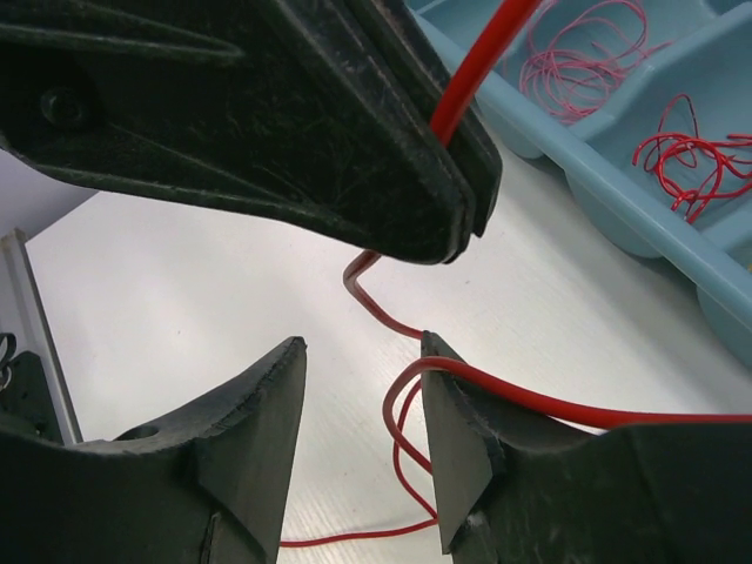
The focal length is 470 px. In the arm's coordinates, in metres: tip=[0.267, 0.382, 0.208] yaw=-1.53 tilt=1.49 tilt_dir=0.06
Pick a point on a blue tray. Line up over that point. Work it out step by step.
Blue tray: at (706, 61)
Spot straight below the gripper: (362, 345)
Gap right in the image ≈ 0.227 m
Gap up in the image ≈ 0.254 m
Image right, in the arm's axes = (cos(yaw), sin(yaw)) = (cos(-1.53), sin(-1.53)) = (0.041, -0.999)
Image up, in the arm's axes = (-sin(yaw), cos(yaw)) = (0.999, 0.041)
Move = gap right × image right + gap up × image up = 0.227 × (0.041, -0.999) + 0.254 × (0.999, 0.041) = (0.263, -0.216) m
Target = tip + move = (0.267, 0.382) + (0.263, -0.216) = (0.530, 0.166) m
Distance to move = √(0.263² + (-0.216)²) = 0.340 m
Lined up to begin with (within 0.02 m)? 0.340 ≥ 0.02, so no
